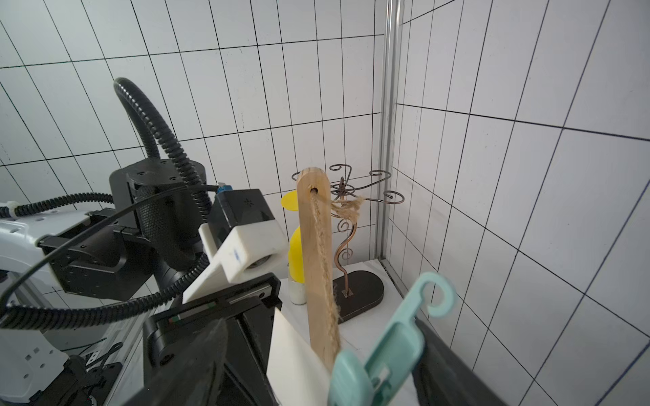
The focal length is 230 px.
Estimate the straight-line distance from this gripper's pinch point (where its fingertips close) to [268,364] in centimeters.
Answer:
7.9

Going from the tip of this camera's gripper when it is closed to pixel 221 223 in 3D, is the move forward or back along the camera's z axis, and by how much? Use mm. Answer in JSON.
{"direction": "forward", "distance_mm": 41}

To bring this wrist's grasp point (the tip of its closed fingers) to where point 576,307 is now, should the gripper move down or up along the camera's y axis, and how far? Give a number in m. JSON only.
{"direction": "down", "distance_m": 0.063}

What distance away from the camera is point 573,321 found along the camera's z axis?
0.270 m

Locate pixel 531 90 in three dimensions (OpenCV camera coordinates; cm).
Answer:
(26.6, -13.0, 28.1)

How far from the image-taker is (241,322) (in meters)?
0.169

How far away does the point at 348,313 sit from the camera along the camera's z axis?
580 millimetres

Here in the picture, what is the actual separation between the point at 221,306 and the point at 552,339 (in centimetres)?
41.2

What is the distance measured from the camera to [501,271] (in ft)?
1.172

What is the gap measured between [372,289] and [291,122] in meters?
0.476

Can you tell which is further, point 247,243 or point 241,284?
point 241,284

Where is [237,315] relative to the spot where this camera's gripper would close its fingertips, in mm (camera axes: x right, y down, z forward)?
(-58, 27, 73)

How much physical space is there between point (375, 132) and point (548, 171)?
0.416 meters

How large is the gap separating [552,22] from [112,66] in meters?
0.719

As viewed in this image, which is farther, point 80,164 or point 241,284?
point 80,164

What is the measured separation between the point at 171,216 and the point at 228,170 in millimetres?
436

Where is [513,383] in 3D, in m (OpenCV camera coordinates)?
(0.317, 0.270, 0.364)

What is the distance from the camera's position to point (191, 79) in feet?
1.654

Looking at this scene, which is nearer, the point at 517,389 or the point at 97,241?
the point at 97,241

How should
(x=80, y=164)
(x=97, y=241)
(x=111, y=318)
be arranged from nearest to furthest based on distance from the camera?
(x=111, y=318) → (x=97, y=241) → (x=80, y=164)

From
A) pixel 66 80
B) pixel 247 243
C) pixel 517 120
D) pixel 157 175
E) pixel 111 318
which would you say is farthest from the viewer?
pixel 66 80

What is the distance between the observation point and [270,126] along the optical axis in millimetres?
578

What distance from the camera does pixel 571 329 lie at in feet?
0.897

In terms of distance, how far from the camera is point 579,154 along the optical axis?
0.244 metres

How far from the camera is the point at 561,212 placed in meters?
0.268

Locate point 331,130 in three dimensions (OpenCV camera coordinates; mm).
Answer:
(43, -185, 616)
